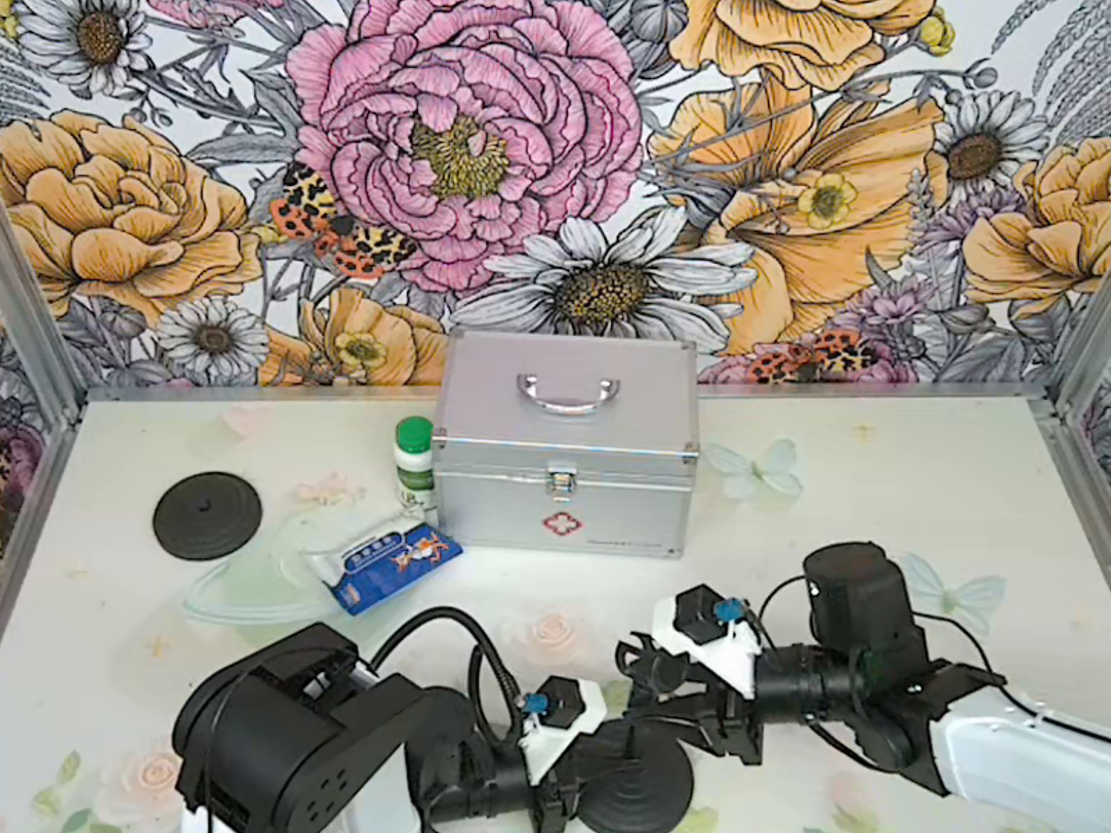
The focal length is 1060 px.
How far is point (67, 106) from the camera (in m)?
0.999
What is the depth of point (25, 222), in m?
1.094
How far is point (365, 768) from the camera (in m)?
0.606
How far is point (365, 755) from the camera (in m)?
0.600
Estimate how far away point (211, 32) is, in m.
0.940
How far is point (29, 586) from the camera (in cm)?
107.3
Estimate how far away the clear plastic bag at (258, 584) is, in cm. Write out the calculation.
True span ≈ 14.5 cm
Endpoints: (189, 584), (327, 584)
Span in the image = 327 − 189 = 138 px
Depth = focal length × true span ÷ span in the image = 1060 × 14.5 ÷ 138 = 111.4 cm
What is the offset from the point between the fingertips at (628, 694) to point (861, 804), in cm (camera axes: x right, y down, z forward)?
21.2, 11.3, 8.8
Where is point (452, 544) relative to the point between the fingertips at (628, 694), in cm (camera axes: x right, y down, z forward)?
-15.7, -10.6, 24.1
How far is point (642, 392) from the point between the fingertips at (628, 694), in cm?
31.9
